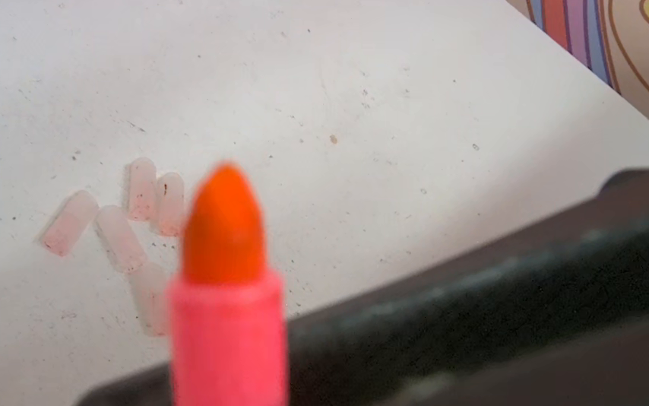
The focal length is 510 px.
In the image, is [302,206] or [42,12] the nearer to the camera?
[302,206]

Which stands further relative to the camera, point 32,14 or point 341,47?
point 341,47

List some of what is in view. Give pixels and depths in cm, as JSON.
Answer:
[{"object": "pen caps", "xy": [121, 222], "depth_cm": 29.2}]

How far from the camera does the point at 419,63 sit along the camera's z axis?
0.492m

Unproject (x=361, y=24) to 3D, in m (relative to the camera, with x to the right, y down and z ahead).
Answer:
(0.030, -0.147, 0.499)

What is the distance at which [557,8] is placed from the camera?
0.641 m

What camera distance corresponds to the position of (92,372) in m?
0.243

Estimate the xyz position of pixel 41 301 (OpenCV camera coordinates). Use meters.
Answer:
(-0.153, 0.049, 0.256)

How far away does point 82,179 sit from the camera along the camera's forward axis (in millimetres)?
308

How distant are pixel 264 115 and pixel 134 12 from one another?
0.434 feet

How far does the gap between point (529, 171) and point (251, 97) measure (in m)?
0.236

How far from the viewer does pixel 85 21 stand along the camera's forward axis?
0.389 meters

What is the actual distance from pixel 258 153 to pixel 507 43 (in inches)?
12.33

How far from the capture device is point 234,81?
40.3cm

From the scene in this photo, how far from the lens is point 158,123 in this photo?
0.354 meters

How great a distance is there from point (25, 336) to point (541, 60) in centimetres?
52.0

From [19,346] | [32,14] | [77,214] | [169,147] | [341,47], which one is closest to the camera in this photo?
[19,346]

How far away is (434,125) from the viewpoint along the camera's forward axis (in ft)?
1.469
